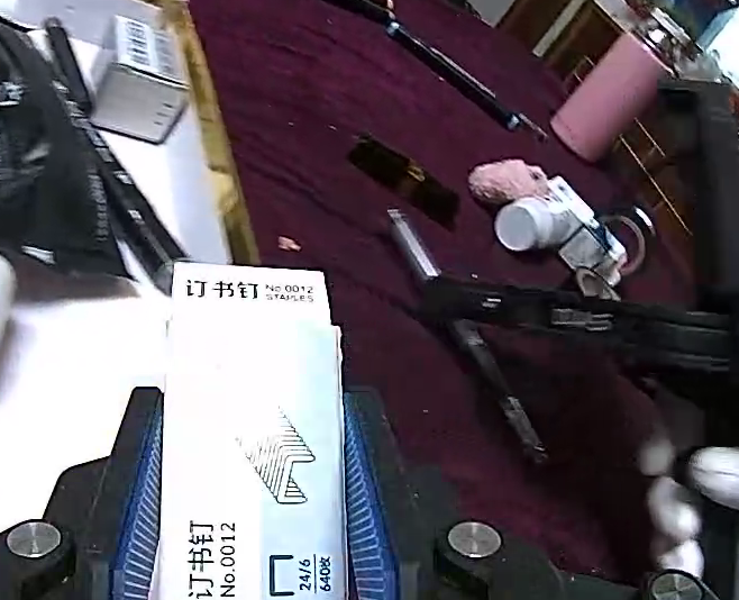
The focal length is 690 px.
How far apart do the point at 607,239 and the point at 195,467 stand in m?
0.417

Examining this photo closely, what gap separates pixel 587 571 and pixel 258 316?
0.230 metres

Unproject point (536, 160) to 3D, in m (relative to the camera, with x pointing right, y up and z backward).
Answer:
(0.151, 0.121, -0.593)

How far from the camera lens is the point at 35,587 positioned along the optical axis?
6.7 cm

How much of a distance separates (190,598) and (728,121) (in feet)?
0.805

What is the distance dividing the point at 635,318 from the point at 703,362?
0.030 m

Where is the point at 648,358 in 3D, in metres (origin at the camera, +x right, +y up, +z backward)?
(0.098, -0.022, -0.225)

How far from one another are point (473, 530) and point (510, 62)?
30.86 inches

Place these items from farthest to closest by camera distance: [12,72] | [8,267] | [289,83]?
1. [289,83]
2. [12,72]
3. [8,267]

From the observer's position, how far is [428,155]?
45.0 centimetres

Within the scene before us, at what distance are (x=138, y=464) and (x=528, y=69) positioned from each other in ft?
2.700

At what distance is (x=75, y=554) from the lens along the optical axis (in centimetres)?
7.3

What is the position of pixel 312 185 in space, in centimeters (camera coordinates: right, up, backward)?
(-2.8, 5.6, -33.5)

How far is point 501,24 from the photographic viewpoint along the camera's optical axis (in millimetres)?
1791

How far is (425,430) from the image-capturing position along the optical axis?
0.270 m

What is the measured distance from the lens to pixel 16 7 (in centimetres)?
25.4

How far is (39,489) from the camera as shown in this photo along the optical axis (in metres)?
0.157

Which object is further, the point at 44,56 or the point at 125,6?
the point at 125,6

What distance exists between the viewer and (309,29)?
18.92 inches

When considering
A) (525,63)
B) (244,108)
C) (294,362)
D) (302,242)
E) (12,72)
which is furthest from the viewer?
(525,63)

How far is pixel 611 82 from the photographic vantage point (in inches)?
25.78

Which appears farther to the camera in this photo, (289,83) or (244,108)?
(289,83)

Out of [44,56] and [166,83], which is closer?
[44,56]
